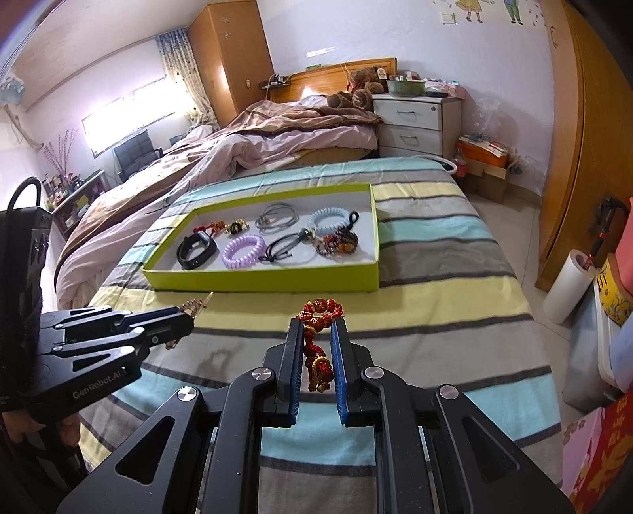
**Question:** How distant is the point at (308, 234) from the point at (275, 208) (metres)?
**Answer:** 0.087

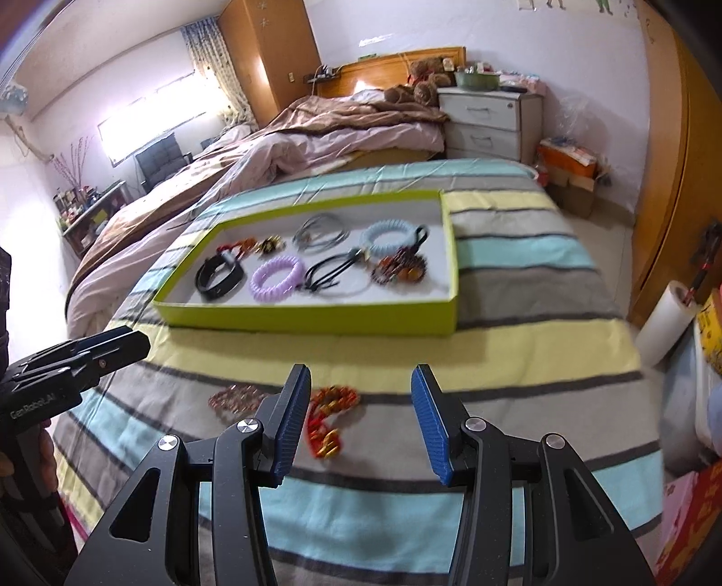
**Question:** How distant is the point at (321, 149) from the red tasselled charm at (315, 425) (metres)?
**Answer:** 0.976

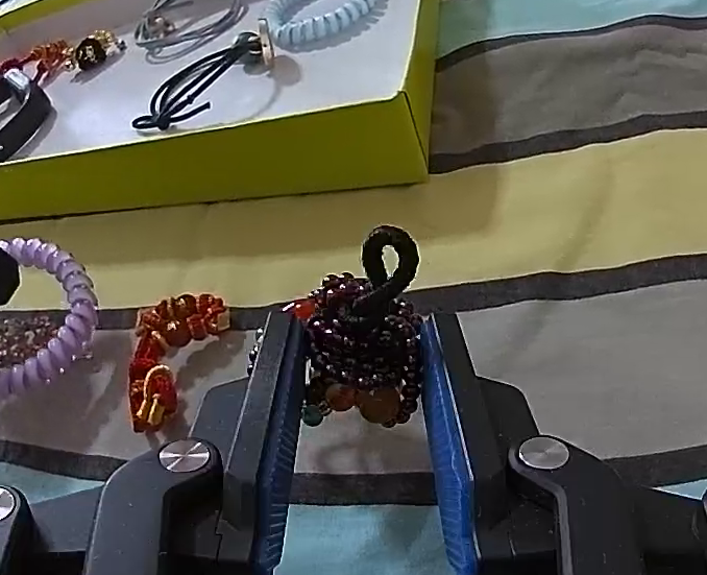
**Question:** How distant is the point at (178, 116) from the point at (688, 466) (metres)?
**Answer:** 0.214

